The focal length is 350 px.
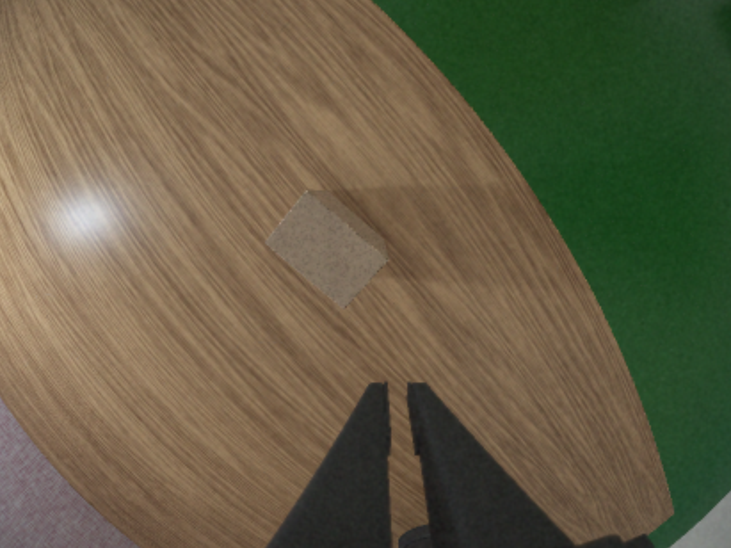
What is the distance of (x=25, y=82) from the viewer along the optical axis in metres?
0.260

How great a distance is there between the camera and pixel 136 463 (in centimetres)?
38.4

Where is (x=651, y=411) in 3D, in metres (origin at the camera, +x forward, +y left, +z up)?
(1.361, -1.556, -0.780)

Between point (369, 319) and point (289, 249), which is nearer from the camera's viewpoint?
point (289, 249)

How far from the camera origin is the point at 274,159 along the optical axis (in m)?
0.287

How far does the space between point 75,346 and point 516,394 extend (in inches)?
21.24

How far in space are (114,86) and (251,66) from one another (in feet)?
0.547

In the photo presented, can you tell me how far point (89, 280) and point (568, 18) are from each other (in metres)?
1.642

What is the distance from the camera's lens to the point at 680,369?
51.26 inches

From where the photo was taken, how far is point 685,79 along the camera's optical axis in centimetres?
96.5

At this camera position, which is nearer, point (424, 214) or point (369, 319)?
point (424, 214)

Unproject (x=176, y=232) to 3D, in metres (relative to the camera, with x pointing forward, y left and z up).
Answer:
(0.304, 0.183, 0.039)

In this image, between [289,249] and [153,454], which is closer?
[289,249]

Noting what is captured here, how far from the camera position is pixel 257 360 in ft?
1.090

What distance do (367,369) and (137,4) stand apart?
1.543ft

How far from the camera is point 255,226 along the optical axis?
0.301m

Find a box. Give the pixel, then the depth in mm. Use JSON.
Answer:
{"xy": [329, 246], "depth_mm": 209}

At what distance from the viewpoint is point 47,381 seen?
0.362m
